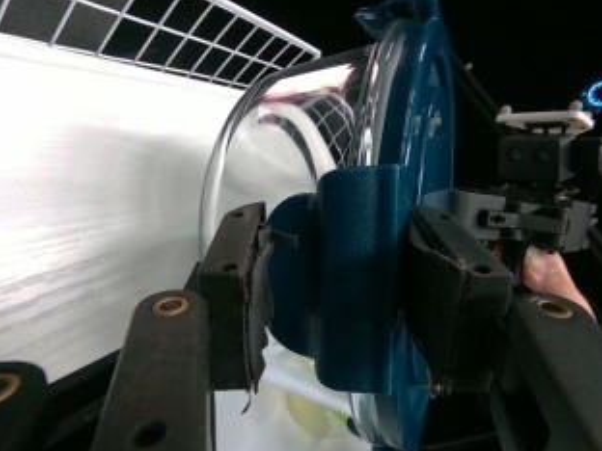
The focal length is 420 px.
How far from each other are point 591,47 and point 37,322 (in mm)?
1193

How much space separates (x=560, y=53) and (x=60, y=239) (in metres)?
1.127

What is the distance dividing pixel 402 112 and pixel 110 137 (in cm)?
40.6

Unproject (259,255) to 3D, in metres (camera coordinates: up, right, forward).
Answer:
(-0.006, -0.009, 0.091)

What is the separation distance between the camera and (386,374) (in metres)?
0.098

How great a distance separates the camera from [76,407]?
63 mm

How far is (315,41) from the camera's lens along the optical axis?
123.0 centimetres

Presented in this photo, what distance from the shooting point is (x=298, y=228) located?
0.104m

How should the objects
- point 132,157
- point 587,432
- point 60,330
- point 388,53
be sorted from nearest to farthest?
point 587,432 → point 388,53 → point 60,330 → point 132,157

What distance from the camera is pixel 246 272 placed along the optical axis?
0.078 meters

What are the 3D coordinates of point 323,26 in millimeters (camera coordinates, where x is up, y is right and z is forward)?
(580, 64, 1213)

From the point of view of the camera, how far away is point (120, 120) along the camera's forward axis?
45.8 cm

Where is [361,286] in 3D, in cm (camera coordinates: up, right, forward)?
(-1.4, 1.4, 9.5)

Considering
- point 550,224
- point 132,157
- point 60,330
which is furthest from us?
point 132,157

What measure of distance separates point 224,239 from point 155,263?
345 millimetres

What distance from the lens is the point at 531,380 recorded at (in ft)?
0.190

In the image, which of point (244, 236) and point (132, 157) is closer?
point (244, 236)

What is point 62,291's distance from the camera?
1.051 feet

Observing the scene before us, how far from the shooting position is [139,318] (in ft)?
0.219

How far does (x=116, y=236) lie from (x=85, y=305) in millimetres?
82

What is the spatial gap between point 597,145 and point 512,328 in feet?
0.823

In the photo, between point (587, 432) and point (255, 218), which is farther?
point (255, 218)

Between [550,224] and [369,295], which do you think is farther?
[550,224]
